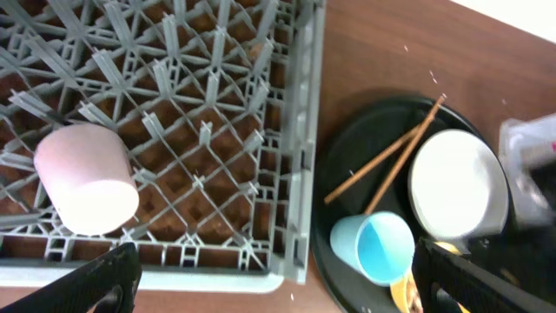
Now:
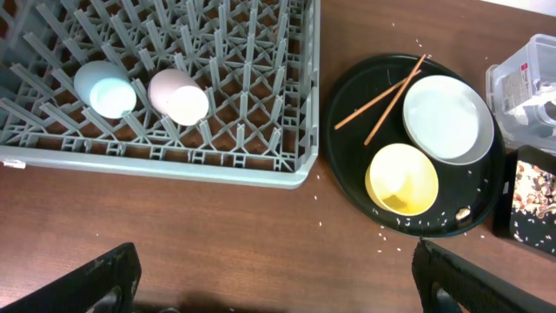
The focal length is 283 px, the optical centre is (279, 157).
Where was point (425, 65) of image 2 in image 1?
[440, 112]
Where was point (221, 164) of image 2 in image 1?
[163, 263]
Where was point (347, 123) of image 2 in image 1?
[340, 195]
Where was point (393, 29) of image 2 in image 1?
[404, 54]
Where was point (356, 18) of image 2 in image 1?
[362, 35]
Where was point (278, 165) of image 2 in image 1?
[245, 260]
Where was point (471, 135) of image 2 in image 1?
[480, 204]
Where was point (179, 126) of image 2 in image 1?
hidden
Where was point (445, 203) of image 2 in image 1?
hidden
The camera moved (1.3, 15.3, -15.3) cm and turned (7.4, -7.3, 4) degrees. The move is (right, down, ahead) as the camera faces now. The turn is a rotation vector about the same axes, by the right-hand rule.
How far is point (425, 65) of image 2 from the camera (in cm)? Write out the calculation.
Match in image 1: (440, 112)
Lens distortion: small
With the camera's turn undone = (440, 112) rotated by (-7.4, 7.3, -4) degrees = (486, 134)
Parallax in y = 134 - 65 = 69 px
Pixels from centre = 134 - 157 = -23 px
Depth = (focal length * move down - pixels from centre * move ahead) / parallax = (283 * 15.3 - (-23) * (-15.3)) / 69 = (4329.9 - 351.9) / 69 = 3978 / 69 = 57.7 cm
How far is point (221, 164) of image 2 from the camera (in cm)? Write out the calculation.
Match in image 1: (163, 263)
Lens distortion: small
With the camera's turn undone = (163, 263) rotated by (-7.4, 7.3, -4) degrees = (207, 308)
Parallax in y = 308 - 164 = 144 px
Pixels from centre = 308 - 157 = 151 px
Depth = (focal length * move down - pixels from centre * move ahead) / parallax = (283 * 15.3 - 151 * (-15.3)) / 144 = (4329.9 - (-2310.3)) / 144 = 6640.2 / 144 = 46.1 cm
